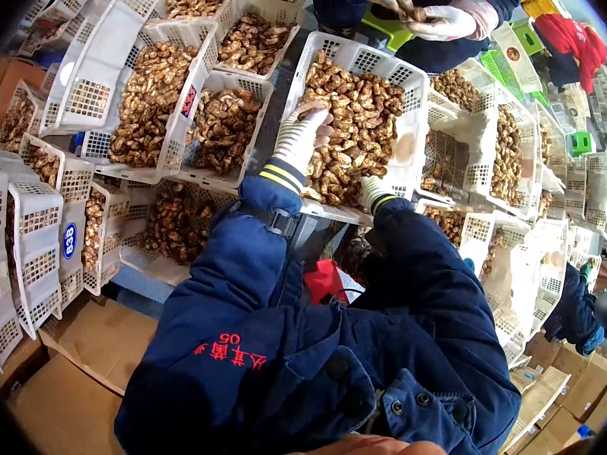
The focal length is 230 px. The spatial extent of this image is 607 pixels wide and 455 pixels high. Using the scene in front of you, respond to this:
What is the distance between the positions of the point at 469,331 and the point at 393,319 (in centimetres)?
10.2

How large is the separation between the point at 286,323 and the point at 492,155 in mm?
816

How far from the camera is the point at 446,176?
2.953 feet

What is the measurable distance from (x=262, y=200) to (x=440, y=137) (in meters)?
0.952

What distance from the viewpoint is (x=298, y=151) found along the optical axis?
335mm

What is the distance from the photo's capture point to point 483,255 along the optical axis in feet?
2.056

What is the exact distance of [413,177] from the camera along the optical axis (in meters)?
0.554

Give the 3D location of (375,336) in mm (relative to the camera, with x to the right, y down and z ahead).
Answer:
(83, 127, 238)

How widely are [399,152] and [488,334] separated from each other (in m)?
0.556

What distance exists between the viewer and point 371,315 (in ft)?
0.960

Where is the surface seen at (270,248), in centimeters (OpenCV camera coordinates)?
(-4.5, 2.9, 32.1)

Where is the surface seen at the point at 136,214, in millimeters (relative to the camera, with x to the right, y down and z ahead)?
(-640, -48, 717)

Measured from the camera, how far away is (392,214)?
451 mm

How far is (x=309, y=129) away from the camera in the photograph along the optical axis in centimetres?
33.5

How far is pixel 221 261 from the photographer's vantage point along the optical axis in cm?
29.1

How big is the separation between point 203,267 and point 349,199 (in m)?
0.471

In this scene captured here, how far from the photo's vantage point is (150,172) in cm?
46.5
